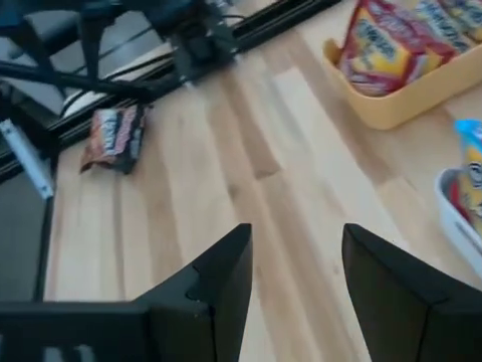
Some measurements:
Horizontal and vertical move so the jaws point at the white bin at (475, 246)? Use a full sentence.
Aiming the tool tip at the white bin at (475, 246) without moving forward requires 16.9 cm right and 9.4 cm down.
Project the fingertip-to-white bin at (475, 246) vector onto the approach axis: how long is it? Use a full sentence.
Moving straight along its axis, the tool tip reaches the level of the white bin at (475, 246) after 14.6 cm.
